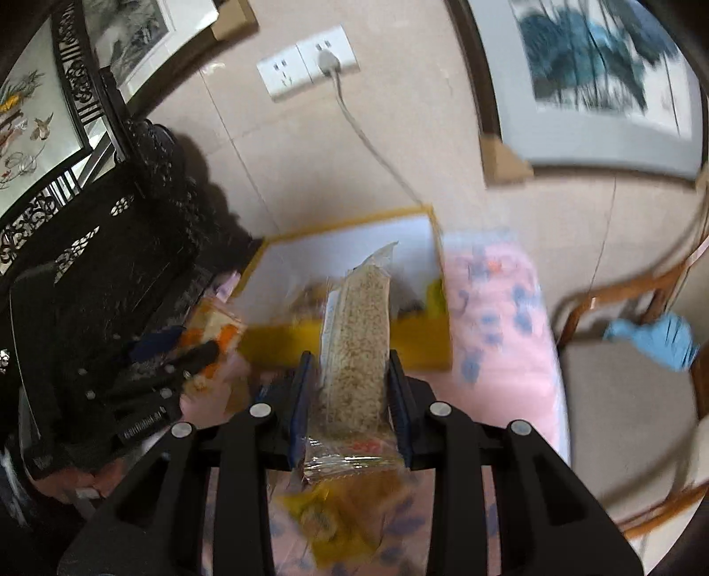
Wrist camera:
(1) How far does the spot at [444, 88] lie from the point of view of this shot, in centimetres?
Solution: 33.6
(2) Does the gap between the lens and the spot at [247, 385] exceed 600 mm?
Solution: No
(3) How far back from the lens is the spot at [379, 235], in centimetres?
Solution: 46.5
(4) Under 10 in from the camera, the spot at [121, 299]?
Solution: No
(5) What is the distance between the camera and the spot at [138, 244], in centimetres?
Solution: 46.1
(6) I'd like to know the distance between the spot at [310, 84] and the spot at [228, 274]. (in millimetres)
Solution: 528
